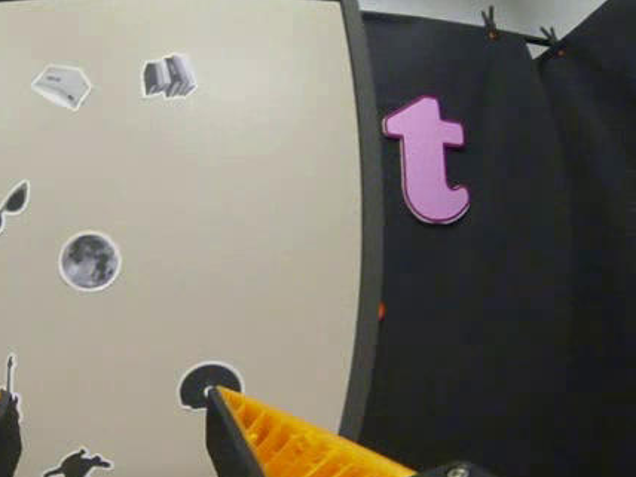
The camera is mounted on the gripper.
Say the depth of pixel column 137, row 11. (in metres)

0.339 m

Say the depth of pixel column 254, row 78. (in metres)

0.354 m

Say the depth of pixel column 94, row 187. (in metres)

0.304 m

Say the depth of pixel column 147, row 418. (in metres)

0.289 m

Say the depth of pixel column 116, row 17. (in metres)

0.333 m

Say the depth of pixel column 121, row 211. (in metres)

0.307 m

